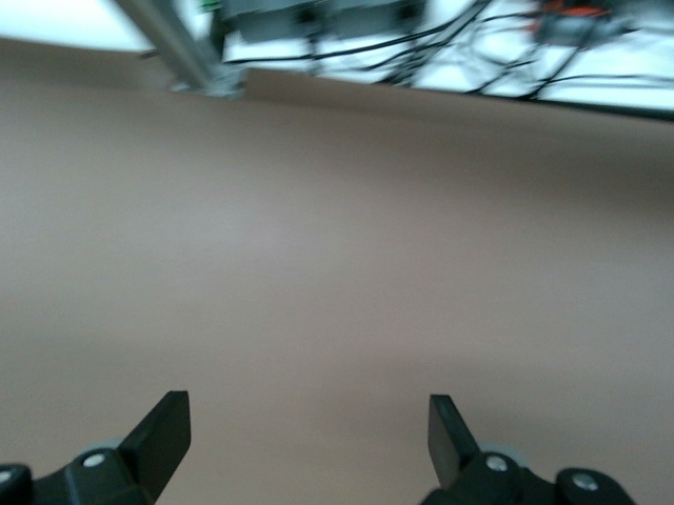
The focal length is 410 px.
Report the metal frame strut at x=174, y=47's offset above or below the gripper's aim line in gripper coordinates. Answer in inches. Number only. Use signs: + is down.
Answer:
-9.5
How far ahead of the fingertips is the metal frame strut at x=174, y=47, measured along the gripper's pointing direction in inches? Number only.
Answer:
11.1
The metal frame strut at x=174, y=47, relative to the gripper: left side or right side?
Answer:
left
